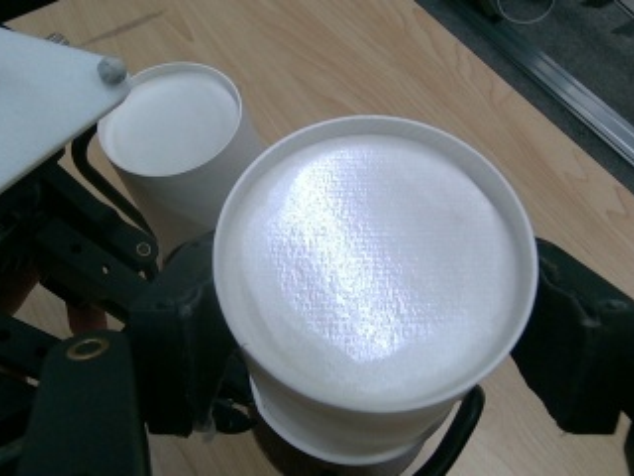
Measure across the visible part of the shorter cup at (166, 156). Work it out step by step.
Real span ≈ 6.0 cm
Edge pixels: (137, 203), (221, 73)
Span in pixels = √((221 − 137)² + (203 − 73)²) = 155 px
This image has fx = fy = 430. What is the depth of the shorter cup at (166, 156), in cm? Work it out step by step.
Depth = focal length × real span ÷ span in pixels = 430 × 6.0 ÷ 155 = 16.6 cm
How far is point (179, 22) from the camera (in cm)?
39.9
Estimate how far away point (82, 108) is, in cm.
8.8
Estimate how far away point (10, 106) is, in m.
0.079
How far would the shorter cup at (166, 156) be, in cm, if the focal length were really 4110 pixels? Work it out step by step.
Depth = focal length × real span ÷ span in pixels = 4110 × 6.0 ÷ 155 = 159.1 cm
